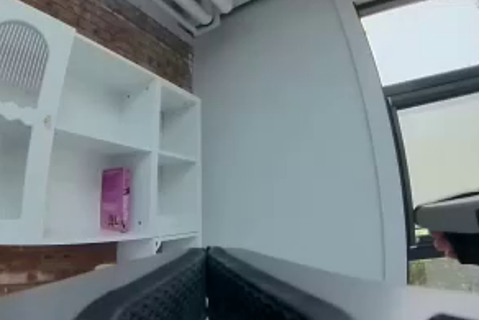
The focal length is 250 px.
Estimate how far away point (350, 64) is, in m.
1.146
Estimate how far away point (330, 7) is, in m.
1.268
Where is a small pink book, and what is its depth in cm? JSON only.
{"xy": [115, 201], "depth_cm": 89.5}
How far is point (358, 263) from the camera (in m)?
0.923
